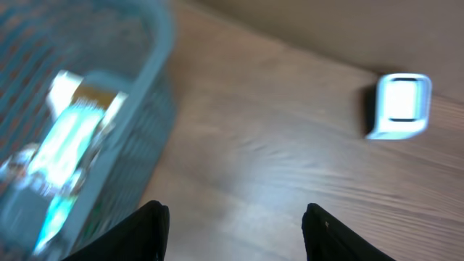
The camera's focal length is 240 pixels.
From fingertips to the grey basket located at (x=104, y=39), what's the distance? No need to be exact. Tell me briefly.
Looks like 363 mm.
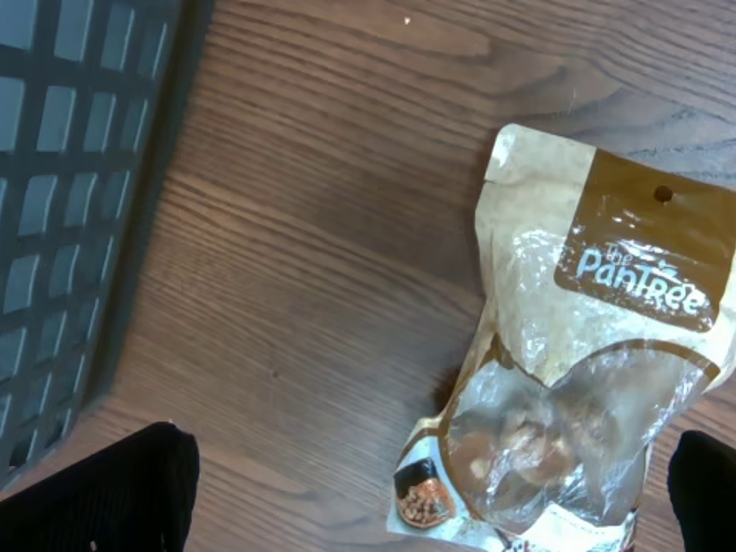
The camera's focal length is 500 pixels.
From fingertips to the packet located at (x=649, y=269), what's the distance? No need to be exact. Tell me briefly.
Looks like 154 mm.
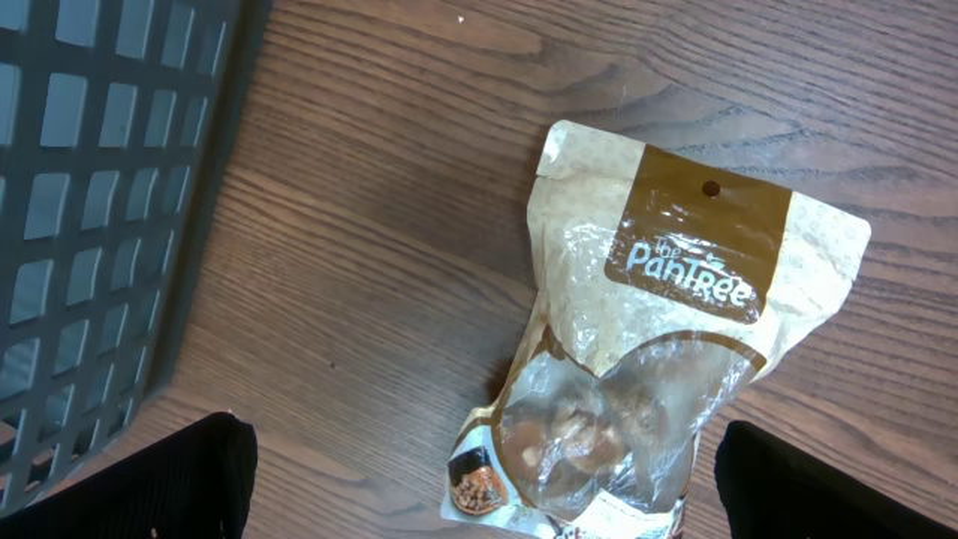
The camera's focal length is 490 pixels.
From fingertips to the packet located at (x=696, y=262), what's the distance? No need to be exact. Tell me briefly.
Looks like 154 mm.
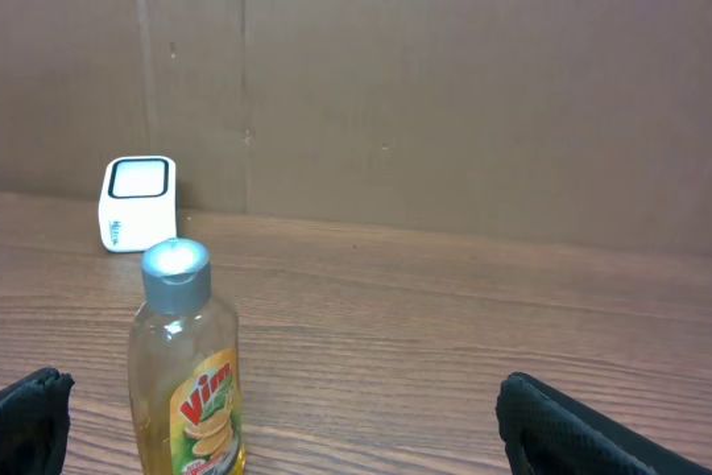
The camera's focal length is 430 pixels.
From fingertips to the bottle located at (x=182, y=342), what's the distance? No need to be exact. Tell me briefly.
Looks like 115 mm.
